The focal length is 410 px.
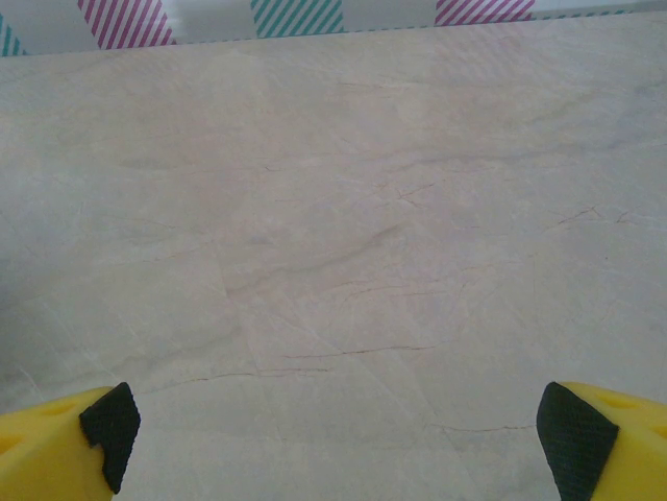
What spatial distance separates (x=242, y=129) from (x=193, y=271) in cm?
12.6

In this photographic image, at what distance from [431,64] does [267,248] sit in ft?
0.704

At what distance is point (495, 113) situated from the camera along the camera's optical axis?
10.79 inches

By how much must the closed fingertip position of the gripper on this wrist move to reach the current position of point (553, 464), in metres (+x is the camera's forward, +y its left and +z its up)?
(-0.004, -0.048, -0.011)

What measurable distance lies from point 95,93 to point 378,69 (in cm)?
24.4

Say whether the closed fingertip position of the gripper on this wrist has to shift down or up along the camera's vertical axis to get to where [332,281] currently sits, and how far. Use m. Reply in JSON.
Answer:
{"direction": "up", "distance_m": 0.021}

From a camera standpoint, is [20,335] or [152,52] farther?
[152,52]

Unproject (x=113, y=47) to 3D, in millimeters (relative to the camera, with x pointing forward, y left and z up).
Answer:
(429, 228, 216)

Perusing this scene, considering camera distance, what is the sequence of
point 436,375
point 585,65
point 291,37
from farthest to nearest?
1. point 291,37
2. point 585,65
3. point 436,375

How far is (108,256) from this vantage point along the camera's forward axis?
0.226 m

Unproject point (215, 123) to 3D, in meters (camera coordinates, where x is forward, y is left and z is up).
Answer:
(0.301, 0.084, 0.094)

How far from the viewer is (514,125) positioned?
0.865 feet

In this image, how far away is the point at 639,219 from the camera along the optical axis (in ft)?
0.671

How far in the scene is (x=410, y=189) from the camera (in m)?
0.235

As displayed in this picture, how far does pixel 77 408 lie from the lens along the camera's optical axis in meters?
0.079

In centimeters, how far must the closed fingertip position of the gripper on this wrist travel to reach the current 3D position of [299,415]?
7.5

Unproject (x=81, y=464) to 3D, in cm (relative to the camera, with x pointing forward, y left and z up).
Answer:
(7.6, 4.6, -4.0)

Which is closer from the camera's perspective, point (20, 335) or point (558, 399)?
point (558, 399)

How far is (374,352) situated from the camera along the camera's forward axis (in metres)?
0.174

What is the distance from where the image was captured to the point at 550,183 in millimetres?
227

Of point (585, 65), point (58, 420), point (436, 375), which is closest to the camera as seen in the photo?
point (58, 420)

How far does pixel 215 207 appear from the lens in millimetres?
242

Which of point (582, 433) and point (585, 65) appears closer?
point (582, 433)

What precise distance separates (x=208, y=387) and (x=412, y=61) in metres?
0.290

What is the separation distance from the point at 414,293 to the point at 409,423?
2.31 inches

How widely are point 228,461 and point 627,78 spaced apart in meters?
0.344

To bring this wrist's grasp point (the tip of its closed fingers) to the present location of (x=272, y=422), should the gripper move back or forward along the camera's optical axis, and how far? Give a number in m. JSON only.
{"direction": "forward", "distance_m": 0.067}
